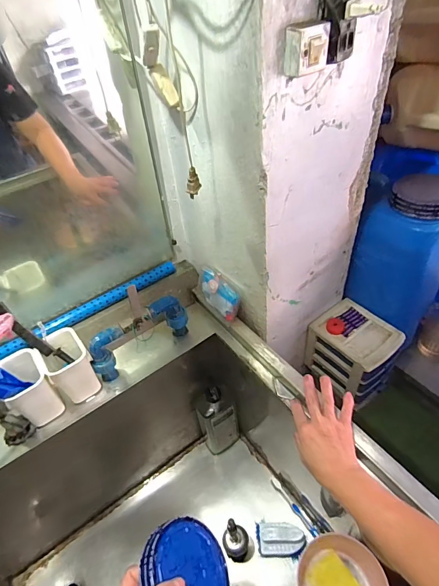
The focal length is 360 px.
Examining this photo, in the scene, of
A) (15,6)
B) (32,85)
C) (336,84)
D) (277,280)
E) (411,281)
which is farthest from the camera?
(32,85)

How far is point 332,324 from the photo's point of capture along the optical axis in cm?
81.2

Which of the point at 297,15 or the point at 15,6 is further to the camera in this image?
the point at 15,6

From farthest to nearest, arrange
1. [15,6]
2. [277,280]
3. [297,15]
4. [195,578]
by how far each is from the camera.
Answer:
[15,6] → [277,280] → [195,578] → [297,15]

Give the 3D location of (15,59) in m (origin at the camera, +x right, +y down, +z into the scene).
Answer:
(-1.149, -1.316, 2.029)

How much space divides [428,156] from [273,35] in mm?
608

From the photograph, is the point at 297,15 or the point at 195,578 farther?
the point at 195,578

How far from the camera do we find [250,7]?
0.37m

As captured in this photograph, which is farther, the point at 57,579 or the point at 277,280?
the point at 57,579

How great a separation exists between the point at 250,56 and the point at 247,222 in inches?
9.10

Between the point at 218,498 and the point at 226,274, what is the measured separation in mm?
543

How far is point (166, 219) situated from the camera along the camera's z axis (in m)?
0.73

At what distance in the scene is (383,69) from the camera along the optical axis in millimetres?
519

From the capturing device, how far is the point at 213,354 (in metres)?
0.79

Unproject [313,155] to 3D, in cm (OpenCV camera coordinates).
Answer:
(13.8, -20.1, 52.9)

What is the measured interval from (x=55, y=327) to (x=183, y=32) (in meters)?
0.52

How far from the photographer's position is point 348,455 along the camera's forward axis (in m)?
0.51

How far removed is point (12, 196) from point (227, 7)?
126.5 centimetres

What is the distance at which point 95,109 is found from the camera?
2430mm

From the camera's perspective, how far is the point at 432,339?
85.5 centimetres

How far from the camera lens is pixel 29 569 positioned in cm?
80.0

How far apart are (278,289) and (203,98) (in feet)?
1.10

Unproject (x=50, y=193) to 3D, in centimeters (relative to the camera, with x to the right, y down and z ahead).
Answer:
(-60.6, -35.7, 129.6)
